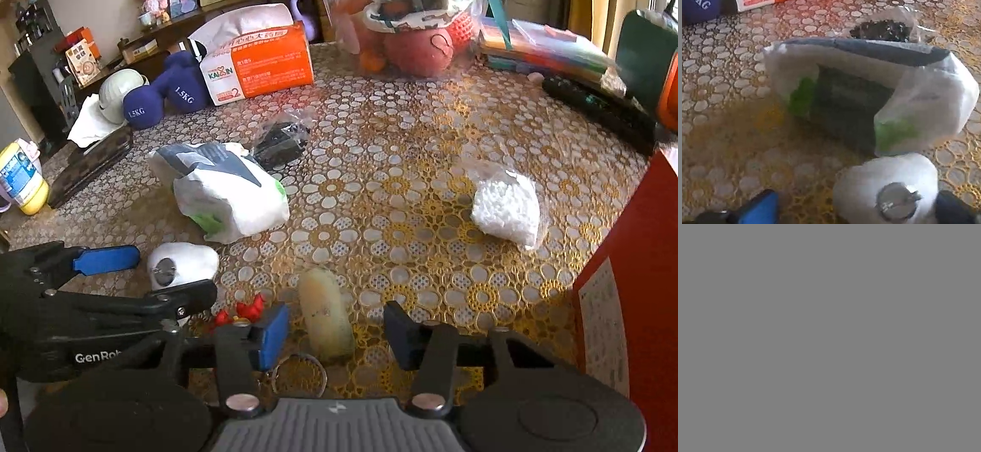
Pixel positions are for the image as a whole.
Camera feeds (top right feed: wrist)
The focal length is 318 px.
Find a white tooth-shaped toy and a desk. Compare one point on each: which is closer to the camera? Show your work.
White tooth-shaped toy: at (888, 206), depth ≈ 13.3 cm
Desk: at (697, 95), depth ≈ 21.9 cm
Depths: 13.3 < 21.9
Closer: white tooth-shaped toy
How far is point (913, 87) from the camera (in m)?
0.144
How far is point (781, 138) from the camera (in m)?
0.193
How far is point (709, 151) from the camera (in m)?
0.184
